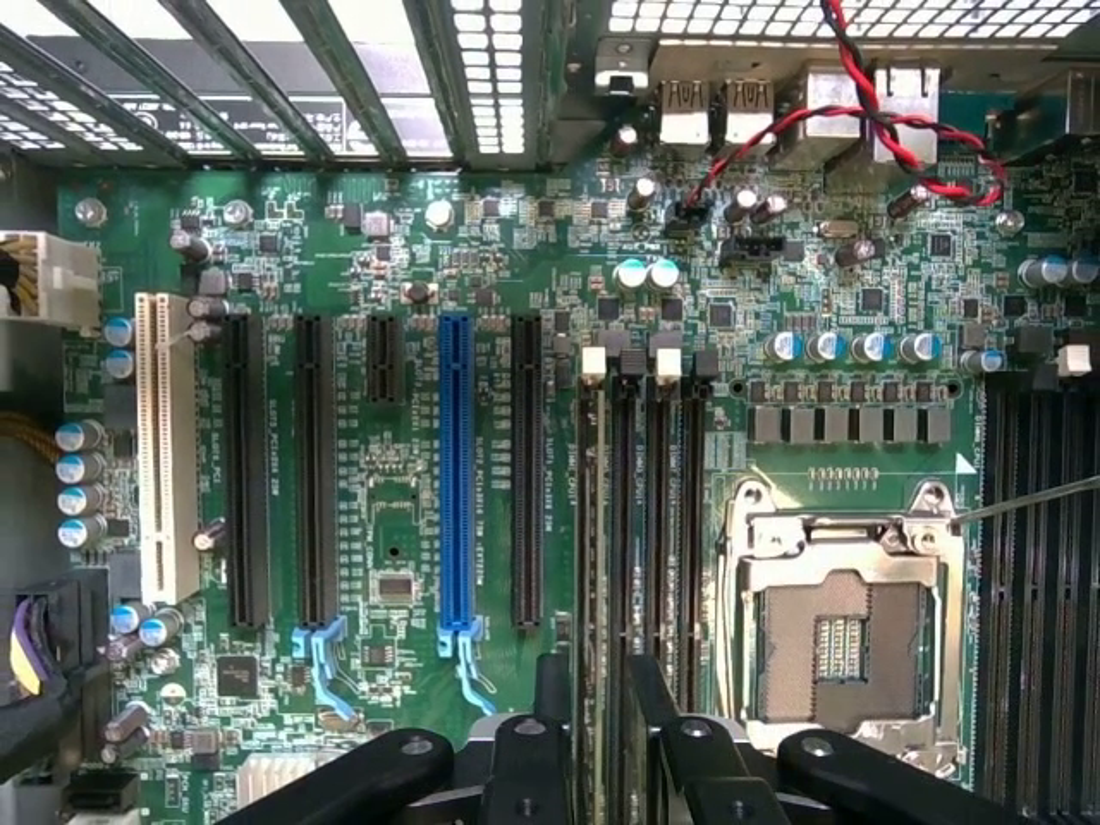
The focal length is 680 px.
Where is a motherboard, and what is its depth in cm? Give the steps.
Pixel: (418, 433)
Edge pixels: (71, 489), (980, 485)
Span in pixels = √((980 - 71)² + (489 - 485)²) = 909 px
Actual span ≈ 26.9 cm
Depth = focal length · actual span / span in pixels = 680 · 26.9 / 909 = 20.1 cm
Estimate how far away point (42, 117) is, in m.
0.162
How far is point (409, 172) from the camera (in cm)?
19.8
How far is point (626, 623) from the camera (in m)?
0.204
